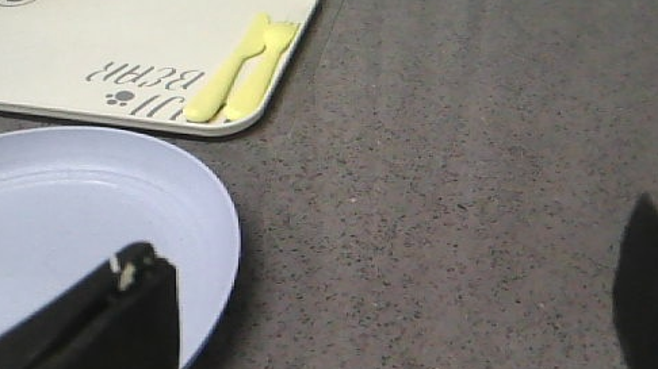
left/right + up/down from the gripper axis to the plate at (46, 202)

Aligning the claw with the plate at (46, 202) in gripper coordinates takes 197 mm to the left and 121 mm down.

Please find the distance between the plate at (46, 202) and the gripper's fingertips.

The gap between the jaw tips and the plate at (46, 202) is about 337 mm.

